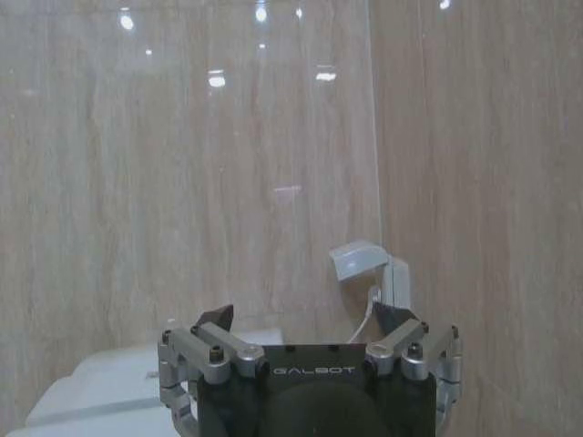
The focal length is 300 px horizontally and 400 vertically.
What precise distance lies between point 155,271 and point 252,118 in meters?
0.35

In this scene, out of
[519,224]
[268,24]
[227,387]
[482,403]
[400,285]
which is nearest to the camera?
[227,387]

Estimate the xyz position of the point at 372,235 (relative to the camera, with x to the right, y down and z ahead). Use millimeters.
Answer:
(186, 22, 698)

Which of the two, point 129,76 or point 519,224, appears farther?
point 129,76

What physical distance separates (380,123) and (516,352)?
1.514 feet

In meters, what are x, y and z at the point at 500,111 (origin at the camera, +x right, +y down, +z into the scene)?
(0.247, -0.100, 0.348)

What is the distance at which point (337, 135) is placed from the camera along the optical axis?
70.2cm

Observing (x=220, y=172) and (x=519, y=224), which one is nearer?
(x=519, y=224)

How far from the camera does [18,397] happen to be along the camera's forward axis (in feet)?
2.19

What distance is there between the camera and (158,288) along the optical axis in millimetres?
681

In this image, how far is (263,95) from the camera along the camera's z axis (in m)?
0.69

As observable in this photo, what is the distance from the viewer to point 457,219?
17.51 inches

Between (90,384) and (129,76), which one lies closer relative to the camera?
(90,384)

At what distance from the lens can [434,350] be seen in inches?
5.14

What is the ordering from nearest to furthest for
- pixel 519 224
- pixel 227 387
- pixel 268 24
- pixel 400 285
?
pixel 227 387 → pixel 519 224 → pixel 400 285 → pixel 268 24

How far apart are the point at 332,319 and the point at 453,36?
475mm

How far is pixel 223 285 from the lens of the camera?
2.248 feet

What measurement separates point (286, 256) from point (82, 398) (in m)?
0.41

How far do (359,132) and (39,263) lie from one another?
78.4 centimetres

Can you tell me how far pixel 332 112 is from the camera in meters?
0.70

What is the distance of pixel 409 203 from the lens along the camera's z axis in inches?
23.63

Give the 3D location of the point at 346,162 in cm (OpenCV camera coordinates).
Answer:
(12.6, -10.8, 70.1)

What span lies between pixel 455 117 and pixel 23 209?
90.2 centimetres
